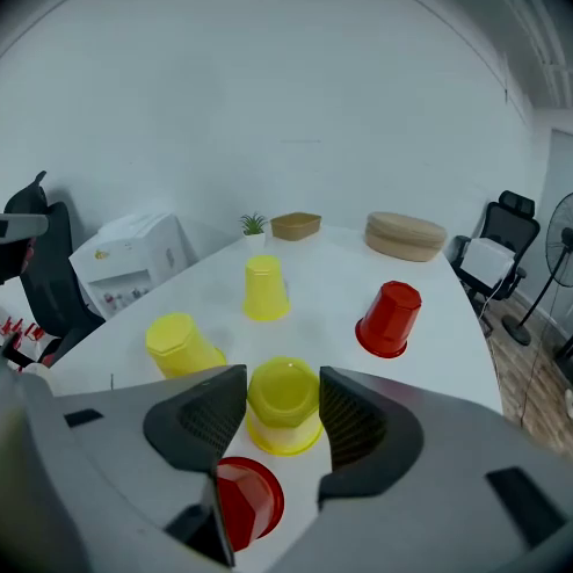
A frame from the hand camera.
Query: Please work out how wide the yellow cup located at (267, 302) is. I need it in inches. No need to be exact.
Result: About 2in, judging by the image.
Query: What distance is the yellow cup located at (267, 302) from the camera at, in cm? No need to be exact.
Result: Approximately 24cm.
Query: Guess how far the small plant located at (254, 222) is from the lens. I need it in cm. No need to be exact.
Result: Depth: 43cm.
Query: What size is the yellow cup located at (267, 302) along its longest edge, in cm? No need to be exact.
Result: That's around 9cm.
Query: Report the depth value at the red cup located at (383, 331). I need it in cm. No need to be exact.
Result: The red cup located at (383, 331) sits about 18cm away.
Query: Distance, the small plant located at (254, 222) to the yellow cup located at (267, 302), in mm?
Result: It comes to 270mm.
